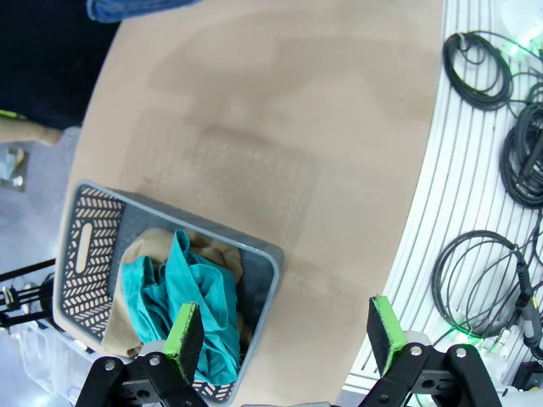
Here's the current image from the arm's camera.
depth from camera for pixel (349, 150)
(in centimetres) -> 43.0
Which is closer to where the photo was taken from, pixel (28, 142) or pixel (209, 217)? -> pixel (209, 217)
Say which is nearer to the lens: pixel (231, 186) or pixel (437, 156). -> pixel (231, 186)
Say how far pixel (437, 156) is from pixel (28, 142). (in centimetres) -> 221.7
How far off is pixel (408, 168) from whoever took this picture (centimetres)? -> 41.5
Pixel (511, 287) closer than 100 cm to the lens? (Y/N) -> Y.
What is the direct line distance between pixel (408, 168) and pixel (209, 217) (centimetres)? -> 30.6
